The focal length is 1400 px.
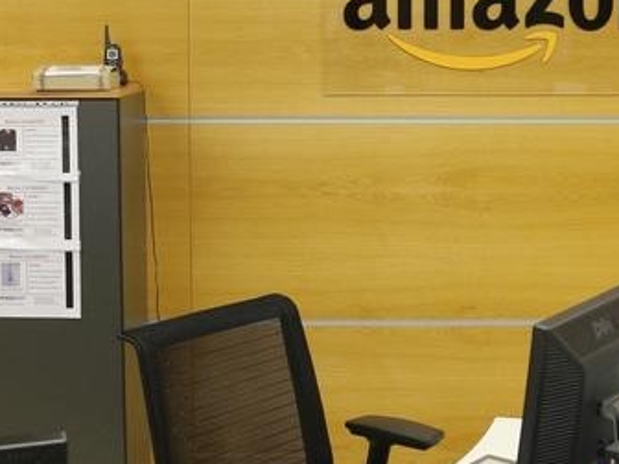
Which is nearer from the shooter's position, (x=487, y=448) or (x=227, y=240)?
(x=487, y=448)

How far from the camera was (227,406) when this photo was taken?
132 inches

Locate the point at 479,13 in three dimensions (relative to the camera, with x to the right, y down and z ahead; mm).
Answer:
(579, -742, 4745)

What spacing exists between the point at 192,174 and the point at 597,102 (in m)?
1.41

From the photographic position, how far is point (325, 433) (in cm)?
356

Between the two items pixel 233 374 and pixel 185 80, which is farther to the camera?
pixel 185 80

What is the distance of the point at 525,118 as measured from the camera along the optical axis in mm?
4778

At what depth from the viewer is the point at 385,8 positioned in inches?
187

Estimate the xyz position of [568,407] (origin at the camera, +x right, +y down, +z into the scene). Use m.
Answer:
(0.46, 0.31, 2.45)

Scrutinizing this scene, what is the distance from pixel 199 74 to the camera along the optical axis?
15.7 feet

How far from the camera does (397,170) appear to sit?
189 inches

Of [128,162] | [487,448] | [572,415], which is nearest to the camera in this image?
[572,415]

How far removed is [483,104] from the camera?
4781 millimetres

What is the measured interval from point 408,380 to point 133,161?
122 centimetres

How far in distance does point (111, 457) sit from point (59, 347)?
380mm

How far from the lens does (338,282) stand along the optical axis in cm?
484

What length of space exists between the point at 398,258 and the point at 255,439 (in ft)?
5.05

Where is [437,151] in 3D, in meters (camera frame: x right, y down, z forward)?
(0.44, -0.27, 4.79)

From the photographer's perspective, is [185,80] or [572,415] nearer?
[572,415]

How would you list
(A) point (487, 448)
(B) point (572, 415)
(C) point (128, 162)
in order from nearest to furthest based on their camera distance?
(B) point (572, 415) < (A) point (487, 448) < (C) point (128, 162)

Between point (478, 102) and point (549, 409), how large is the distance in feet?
8.15

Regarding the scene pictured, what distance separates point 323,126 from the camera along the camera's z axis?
15.7 feet

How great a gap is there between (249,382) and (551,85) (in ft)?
6.15
